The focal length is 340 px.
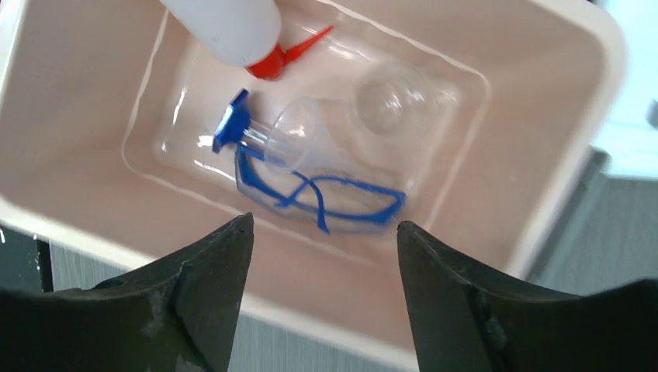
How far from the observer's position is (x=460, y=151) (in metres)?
0.279

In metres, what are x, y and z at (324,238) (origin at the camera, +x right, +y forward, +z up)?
(-0.006, 0.299, -0.046)

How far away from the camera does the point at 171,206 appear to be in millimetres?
242

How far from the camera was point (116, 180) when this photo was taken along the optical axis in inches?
9.45

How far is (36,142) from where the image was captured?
0.184m

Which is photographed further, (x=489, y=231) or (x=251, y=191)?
(x=251, y=191)

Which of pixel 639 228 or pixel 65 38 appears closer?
pixel 65 38

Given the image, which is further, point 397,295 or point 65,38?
point 397,295

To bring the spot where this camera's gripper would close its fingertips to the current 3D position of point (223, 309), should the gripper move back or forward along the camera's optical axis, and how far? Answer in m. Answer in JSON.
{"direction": "back", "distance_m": 0.039}

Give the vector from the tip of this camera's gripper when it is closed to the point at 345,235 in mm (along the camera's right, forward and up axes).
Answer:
(17, 168, -29)

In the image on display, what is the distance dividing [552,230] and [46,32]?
29.3 centimetres

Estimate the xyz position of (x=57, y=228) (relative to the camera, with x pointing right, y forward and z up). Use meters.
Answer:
(-0.141, 0.170, -0.021)

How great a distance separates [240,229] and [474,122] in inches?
8.80

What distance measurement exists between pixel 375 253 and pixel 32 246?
0.325 metres

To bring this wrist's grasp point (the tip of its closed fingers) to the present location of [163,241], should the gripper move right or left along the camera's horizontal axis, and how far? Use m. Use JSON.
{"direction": "left", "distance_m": 0.095}

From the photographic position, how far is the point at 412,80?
0.986 feet

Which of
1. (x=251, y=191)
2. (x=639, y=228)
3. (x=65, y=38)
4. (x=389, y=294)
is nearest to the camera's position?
(x=65, y=38)

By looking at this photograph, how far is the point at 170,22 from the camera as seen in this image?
0.255 m

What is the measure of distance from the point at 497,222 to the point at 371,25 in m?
0.173

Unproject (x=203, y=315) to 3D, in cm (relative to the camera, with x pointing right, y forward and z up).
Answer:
(-3.6, 9.3, -3.6)

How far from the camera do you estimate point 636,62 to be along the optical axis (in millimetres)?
278

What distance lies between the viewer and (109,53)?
212 millimetres

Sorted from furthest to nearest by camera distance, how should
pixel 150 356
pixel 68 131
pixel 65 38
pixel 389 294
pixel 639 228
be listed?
1. pixel 639 228
2. pixel 389 294
3. pixel 68 131
4. pixel 65 38
5. pixel 150 356

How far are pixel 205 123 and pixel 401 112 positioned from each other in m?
0.178

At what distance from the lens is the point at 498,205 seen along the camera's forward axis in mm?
211

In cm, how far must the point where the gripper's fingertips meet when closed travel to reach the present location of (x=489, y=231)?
11.9

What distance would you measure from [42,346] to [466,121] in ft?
0.972
